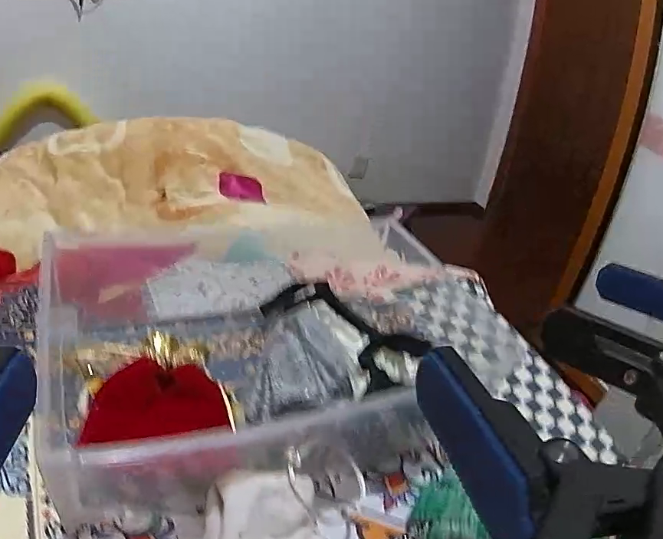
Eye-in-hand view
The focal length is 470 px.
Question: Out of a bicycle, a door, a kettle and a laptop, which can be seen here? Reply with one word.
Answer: Door

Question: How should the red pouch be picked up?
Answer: Gently, by its gathered top

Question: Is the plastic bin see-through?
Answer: Yes, it's clear plastic

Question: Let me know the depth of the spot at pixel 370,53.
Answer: Around 69.1 inches

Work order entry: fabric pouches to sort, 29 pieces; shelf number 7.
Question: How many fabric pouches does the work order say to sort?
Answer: The work order says to sort 29 pieces.

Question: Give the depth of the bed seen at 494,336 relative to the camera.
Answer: Around 11.0 inches

